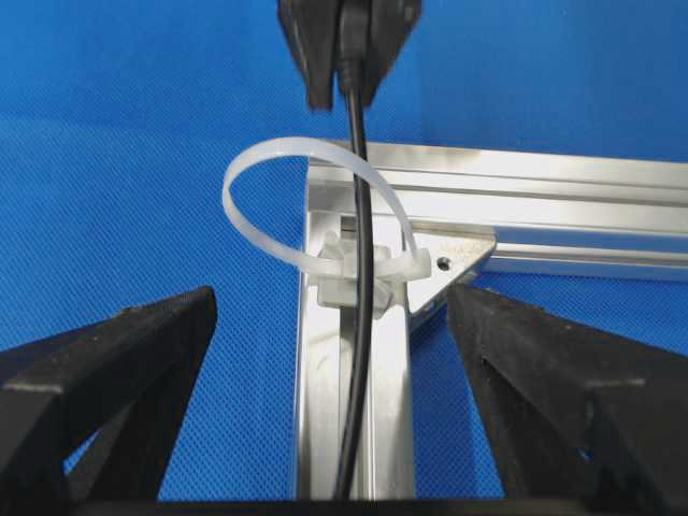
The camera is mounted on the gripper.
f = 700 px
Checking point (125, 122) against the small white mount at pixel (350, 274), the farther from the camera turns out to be point (125, 122).
